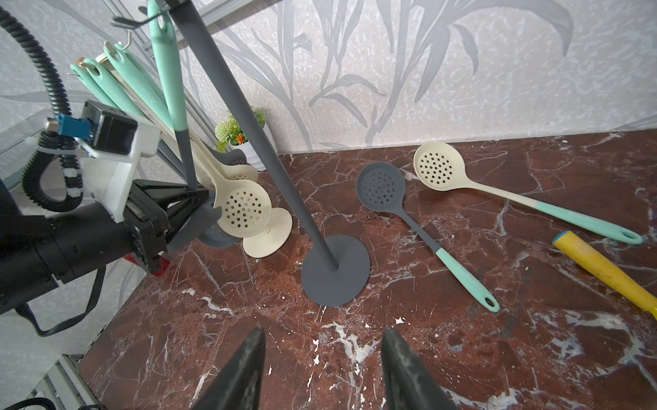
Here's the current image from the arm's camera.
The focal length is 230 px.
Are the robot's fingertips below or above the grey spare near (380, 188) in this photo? In the photo, the robot's fingertips are below the grey spare near (380, 188).
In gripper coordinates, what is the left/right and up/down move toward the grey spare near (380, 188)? It's 12.5 centimetres to the right and 10.3 centimetres down in the gripper's frame.
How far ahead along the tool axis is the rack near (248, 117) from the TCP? 17.8 centimetres from the fingertips.
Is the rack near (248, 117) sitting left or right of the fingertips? Looks like left.
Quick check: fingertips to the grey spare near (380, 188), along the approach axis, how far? 40.1 centimetres from the fingertips.
